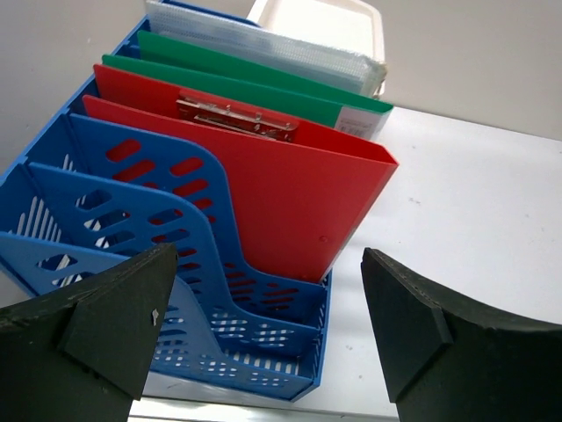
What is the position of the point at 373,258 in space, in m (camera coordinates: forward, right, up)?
(0.129, 0.035, -0.016)

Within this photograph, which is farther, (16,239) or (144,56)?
(144,56)

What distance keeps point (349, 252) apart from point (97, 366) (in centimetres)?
53.2

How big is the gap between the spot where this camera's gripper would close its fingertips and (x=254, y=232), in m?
0.189

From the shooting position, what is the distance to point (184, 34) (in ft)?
1.108

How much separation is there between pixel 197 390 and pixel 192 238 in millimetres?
280

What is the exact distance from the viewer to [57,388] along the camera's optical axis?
7.2 cm

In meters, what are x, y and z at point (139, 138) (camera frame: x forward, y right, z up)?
(0.245, -0.101, 0.054)

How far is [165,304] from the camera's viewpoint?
0.454 feet

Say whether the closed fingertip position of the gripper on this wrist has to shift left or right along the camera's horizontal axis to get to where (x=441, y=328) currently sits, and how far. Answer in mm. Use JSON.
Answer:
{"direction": "right", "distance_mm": 41}

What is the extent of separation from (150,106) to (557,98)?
968mm

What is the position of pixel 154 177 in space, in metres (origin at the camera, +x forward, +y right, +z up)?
(0.274, -0.101, 0.030)

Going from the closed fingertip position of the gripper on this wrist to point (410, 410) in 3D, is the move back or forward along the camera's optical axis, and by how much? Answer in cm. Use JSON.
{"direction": "back", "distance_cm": 5.7}

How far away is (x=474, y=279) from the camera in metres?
0.607

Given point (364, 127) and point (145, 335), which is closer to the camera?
point (145, 335)

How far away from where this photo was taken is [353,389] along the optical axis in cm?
46.6

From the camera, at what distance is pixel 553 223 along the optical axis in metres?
0.730

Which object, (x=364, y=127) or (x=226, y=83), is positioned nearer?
(x=226, y=83)

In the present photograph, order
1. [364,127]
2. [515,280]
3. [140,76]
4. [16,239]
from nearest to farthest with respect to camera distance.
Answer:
[16,239] → [140,76] → [364,127] → [515,280]

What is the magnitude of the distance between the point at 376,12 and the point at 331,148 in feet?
1.455

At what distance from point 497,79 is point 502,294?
507 mm

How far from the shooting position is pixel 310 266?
38.0 centimetres

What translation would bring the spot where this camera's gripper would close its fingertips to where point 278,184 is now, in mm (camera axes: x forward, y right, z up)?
(130, 4, 41)

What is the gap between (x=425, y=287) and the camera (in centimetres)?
9.6

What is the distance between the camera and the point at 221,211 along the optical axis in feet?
0.986

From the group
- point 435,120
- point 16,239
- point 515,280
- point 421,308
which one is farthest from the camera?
point 435,120

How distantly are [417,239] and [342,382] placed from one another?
30.0cm
